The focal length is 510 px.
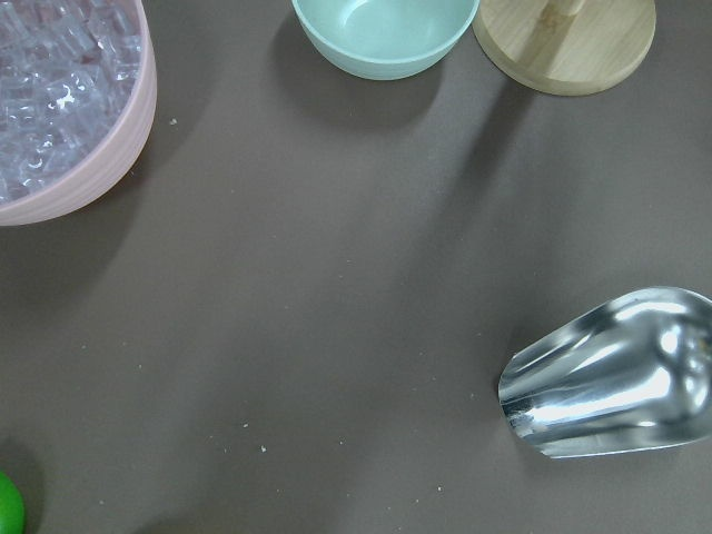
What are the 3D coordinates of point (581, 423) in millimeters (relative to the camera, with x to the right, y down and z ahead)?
(146, 103, 335)

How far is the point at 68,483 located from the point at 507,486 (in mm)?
288

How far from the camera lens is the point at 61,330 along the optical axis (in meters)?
0.355

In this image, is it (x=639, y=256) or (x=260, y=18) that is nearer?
(x=639, y=256)

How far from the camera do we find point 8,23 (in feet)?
1.149

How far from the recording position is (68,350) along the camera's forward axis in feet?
1.155

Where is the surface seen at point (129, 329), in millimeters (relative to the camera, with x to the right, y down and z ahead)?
(-158, 45, 356)

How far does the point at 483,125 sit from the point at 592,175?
0.297ft

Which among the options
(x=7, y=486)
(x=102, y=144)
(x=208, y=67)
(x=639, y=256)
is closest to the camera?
(x=102, y=144)

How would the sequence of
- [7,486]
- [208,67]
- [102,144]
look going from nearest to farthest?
[102,144] < [7,486] < [208,67]

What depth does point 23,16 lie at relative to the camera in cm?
35.2

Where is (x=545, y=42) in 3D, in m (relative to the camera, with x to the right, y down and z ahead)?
(0.148, -0.175, 0.404)

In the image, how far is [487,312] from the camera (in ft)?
1.199

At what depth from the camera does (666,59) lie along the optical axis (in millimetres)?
415

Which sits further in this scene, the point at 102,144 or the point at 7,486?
the point at 7,486

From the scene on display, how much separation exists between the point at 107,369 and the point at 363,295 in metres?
0.182

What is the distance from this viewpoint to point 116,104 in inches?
12.98

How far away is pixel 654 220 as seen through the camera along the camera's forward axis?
383 mm

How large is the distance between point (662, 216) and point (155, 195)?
0.377m

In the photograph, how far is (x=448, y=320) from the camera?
1.191ft

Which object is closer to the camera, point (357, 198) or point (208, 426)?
point (208, 426)

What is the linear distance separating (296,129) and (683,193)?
298 millimetres

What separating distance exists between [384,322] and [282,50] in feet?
0.752
